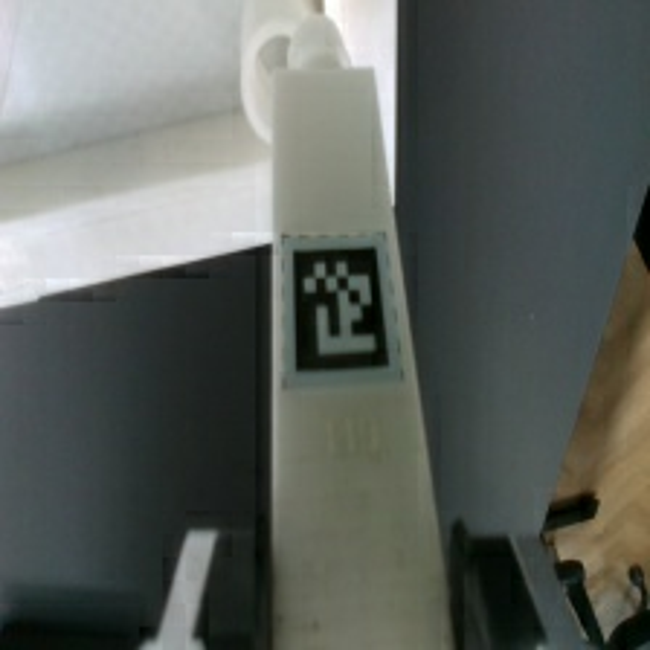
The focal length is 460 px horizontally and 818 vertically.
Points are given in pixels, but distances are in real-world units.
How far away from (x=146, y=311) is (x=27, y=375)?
0.08 m

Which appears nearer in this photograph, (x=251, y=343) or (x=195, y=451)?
(x=251, y=343)

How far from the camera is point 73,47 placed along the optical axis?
0.646 feet

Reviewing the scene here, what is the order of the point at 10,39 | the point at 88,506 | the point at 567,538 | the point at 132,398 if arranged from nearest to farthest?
the point at 10,39 < the point at 132,398 < the point at 88,506 < the point at 567,538

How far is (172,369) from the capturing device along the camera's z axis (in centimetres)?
29.2

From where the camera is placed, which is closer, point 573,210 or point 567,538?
point 573,210

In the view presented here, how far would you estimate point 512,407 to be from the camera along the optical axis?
34.8cm

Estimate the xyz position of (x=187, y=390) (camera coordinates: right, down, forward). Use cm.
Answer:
(-9.3, 2.6, 30.1)

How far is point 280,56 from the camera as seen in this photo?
0.645 ft

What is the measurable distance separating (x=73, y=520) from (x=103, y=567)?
1.77 inches

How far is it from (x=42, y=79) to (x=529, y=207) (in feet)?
0.82

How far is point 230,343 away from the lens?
28.6cm

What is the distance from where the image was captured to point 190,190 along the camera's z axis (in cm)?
20.3

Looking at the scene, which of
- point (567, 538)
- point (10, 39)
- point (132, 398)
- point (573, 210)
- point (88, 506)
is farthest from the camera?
point (567, 538)

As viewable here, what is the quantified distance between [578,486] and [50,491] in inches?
71.43

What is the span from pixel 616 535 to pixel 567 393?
6.392 feet

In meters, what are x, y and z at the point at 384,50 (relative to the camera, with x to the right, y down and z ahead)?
(0.022, -0.060, 0.183)

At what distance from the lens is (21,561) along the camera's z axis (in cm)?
36.9

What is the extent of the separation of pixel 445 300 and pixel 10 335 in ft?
0.85

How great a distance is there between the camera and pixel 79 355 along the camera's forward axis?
0.28 m

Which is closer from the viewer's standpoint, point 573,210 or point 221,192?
point 221,192

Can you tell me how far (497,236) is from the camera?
270 millimetres

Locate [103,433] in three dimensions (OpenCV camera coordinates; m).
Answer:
(-0.153, 0.043, 0.311)
